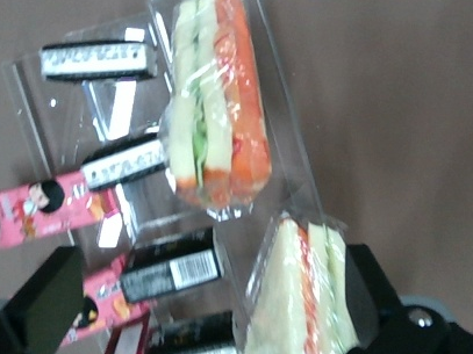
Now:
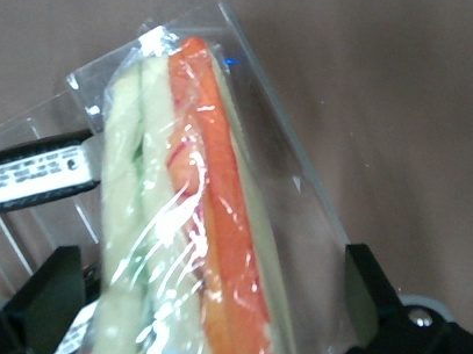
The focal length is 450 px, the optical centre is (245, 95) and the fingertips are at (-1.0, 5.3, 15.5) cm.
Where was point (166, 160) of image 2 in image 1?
[213, 44]
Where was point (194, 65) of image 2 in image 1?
[231, 1]
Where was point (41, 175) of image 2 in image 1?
[114, 58]
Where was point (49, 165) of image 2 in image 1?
[120, 53]
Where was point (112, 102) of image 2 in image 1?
[179, 13]
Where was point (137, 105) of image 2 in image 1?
[195, 16]
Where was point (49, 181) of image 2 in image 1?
[118, 63]
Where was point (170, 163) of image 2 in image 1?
[215, 45]
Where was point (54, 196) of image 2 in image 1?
[118, 75]
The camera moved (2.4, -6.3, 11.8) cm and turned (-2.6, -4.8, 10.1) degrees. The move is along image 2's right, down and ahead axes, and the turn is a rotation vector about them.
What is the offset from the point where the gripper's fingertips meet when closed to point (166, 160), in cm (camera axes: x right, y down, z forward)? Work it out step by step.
Same point in image 1: (213, 44)
Lens distortion: small
Corrected for the turn = (213, 44) rotated by (2.6, 4.8, -10.1) degrees = (240, 27)
Disparity in y = 27 - 160 = -133 px
Pixels from centre = 27 - 95 = -68 px
Depth = (focal length · move down - pixels from centre · move ahead) / disparity = (450 · (-6.3) - (-68) · 11.8) / (-133) = (-2835 - (-802.4)) / (-133) = -2032.6 / (-133) = 15.3 cm
Right of the camera = (x - centre x) · depth / focal length = (166 - 245) · 15.3 / 450 = -2.7 cm
Down from the camera = (y - centre y) · depth / focal length = (160 - 95) · 15.3 / 450 = 2.2 cm
From the fingertips = (right, down, depth) - fingertips = (-2.7, 2.2, 15.3) - (-1.0, 5.3, 15.5) = (-1.7, -3.1, -0.2) cm
If I closed now, would that point be between the fingertips? no
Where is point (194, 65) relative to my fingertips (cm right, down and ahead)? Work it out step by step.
Same point in image 1: (231, 1)
Lens distortion: small
Corrected for the turn = (231, 1) rotated by (2.6, 4.8, -10.1) degrees = (250, -20)
Disparity in y = -20 - 65 = -85 px
Pixels from centre = -20 - 95 = -115 px
Depth = (focal length · move down - pixels from centre · move ahead) / disparity = (450 · (-6.3) - (-115) · 11.8) / (-85) = (-2835 - (-1357)) / (-85) = -1478 / (-85) = 17.4 cm
Right of the camera = (x - centre x) · depth / focal length = (194 - 245) · 17.4 / 450 = -2.0 cm
Down from the camera = (y - centre y) · depth / focal length = (65 - 95) · 17.4 / 450 = -1.2 cm
From the fingertips = (right, down, depth) - fingertips = (-2.0, -1.2, 17.4) - (-1.0, 5.3, 15.5) = (-1.0, -6.5, 1.9) cm
If I closed now, would that point be between the fingertips? no
